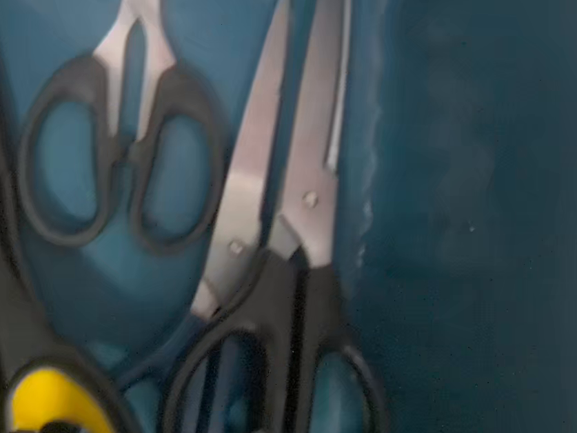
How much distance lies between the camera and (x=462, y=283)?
0.142 metres

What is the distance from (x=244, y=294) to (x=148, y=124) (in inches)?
2.18

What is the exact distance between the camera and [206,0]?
5.77 inches

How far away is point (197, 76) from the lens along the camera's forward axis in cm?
14.6

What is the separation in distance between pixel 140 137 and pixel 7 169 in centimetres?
4.1

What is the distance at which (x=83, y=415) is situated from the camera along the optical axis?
107 mm

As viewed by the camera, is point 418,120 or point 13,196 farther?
point 418,120

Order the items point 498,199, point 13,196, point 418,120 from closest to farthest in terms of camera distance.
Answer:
point 13,196, point 498,199, point 418,120

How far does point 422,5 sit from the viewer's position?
6.23 inches

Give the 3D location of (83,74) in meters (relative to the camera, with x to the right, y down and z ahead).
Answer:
(-0.060, -0.040, 0.126)

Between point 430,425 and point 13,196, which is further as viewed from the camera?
point 430,425

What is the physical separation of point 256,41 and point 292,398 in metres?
0.103

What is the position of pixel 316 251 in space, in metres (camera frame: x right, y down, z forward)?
(0.006, 0.009, 0.148)

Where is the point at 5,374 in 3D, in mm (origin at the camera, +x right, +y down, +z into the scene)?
(-70, 38, 102)

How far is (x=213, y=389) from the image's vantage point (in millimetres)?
137

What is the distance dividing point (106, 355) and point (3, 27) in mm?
99

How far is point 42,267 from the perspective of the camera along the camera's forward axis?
125 millimetres

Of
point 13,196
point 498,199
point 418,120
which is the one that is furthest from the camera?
point 418,120

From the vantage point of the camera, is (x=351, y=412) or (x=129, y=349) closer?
(x=129, y=349)

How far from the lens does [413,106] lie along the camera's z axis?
16.0cm

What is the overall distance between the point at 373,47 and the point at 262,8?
0.126 feet

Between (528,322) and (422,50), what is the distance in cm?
7.6

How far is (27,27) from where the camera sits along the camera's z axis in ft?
0.402
